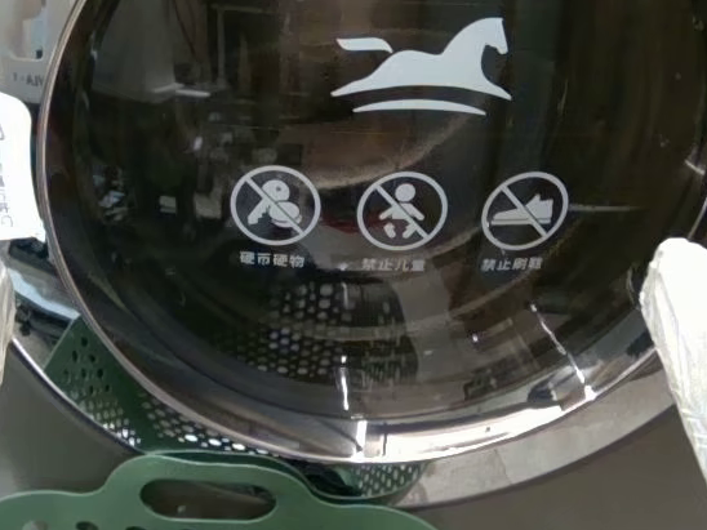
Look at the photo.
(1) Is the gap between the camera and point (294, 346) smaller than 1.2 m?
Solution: yes
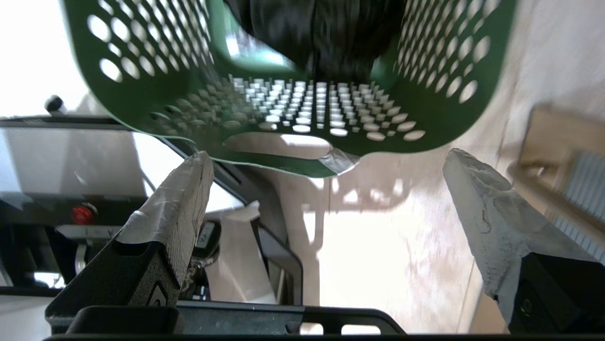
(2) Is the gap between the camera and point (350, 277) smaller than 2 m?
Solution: yes
